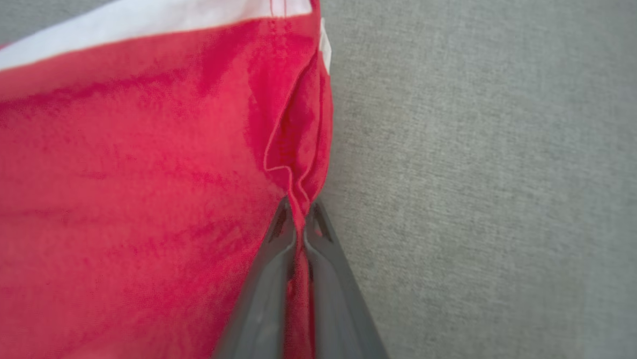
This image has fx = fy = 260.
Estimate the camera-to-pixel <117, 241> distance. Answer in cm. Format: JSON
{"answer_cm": 10.0}

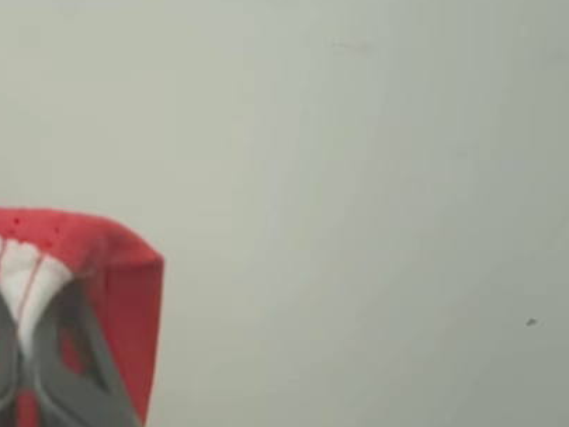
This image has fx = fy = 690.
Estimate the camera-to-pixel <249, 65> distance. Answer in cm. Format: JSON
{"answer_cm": 54.1}

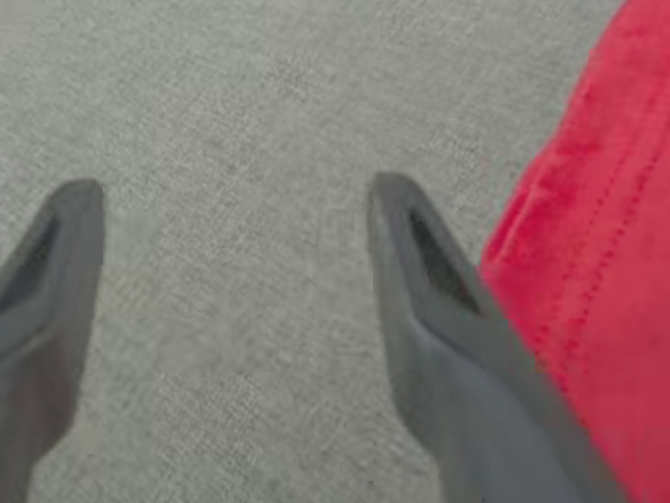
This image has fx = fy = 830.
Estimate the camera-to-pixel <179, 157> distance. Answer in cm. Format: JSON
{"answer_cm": 24.1}

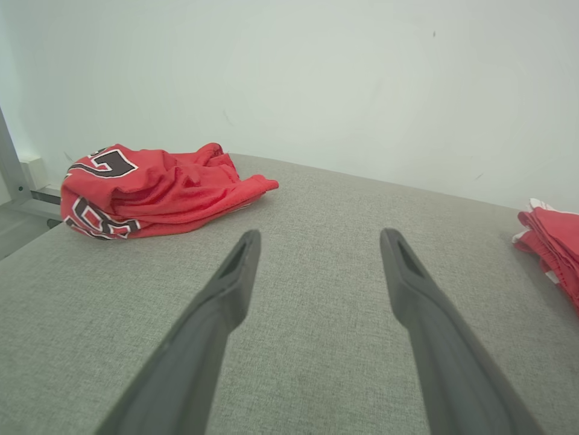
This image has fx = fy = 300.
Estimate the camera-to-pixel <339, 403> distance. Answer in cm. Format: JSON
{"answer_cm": 18.1}

